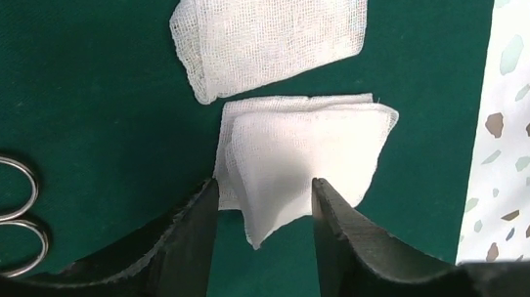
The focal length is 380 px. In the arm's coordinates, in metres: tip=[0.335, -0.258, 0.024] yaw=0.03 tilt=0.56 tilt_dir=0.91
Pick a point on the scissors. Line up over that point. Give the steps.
Scissors: at (7, 221)
Spot straight below the gripper: (260, 175)
Error right in the image ~ -0.086 m
Error up in the image ~ 0.003 m
Image right, in the arm's axes = (cos(yaw), sin(yaw)) = (cos(0.03), sin(0.03)) = (1.000, 0.030)
Image up, in the arm's axes = (-sin(yaw), cos(yaw)) = (-0.030, 1.000)
Move = error right * image right + error up * image up = -0.086 * (1.000, 0.030) + 0.003 * (-0.030, 1.000) = (-0.086, 0.000) m
Goal = tip + move = (0.335, -0.258) + (-0.086, 0.000) = (0.249, -0.258) m
Distance to move = sqrt((-0.086)**2 + 0.000**2) = 0.086 m
Lined up before the move (within 0.02 m)? 0.086 >= 0.02, so no
